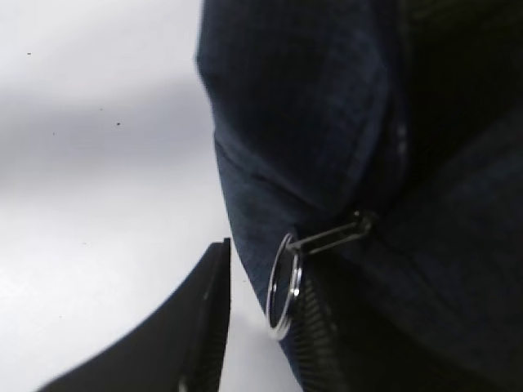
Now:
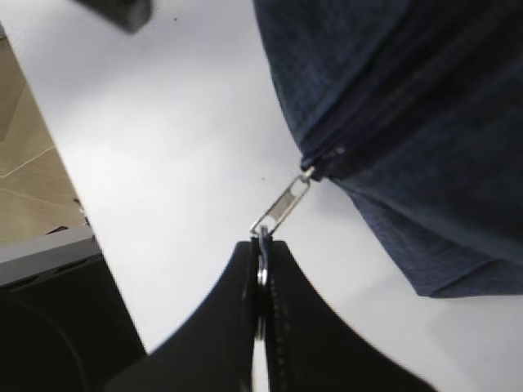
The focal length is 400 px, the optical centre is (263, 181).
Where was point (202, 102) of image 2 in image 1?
[123, 220]
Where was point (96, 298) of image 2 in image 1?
out of view
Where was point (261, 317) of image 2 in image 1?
on the gripper
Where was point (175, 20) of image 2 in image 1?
[118, 124]
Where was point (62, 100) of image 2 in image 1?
out of view
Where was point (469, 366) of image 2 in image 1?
out of view
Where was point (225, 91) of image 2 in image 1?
[153, 212]
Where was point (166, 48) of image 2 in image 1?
[96, 153]
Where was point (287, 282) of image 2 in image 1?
on the gripper
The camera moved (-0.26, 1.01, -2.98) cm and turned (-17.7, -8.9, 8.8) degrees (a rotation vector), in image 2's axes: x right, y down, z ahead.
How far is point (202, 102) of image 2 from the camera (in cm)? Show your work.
Match in image 1: (123, 220)
Lens distortion: small
With the camera's turn undone = (123, 220) rotated by (17.7, 8.9, -8.8) degrees = (187, 112)
Shift in x = 187 − 202 = -15 px
Pixels from centre = 187 − 263 = -76 px
Depth = (focal length × move right − pixels from centre × move ahead) ÷ shift = (400 × (-0.26) − (-76) × (-2.98)) ÷ (-15) = (-104 − 226.48) ÷ (-15) = -330.48 ÷ (-15) = 22.0 cm
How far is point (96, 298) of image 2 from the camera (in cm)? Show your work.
Match in image 1: out of view, so can't triangulate
Depth by eye ≈ 52.1 cm
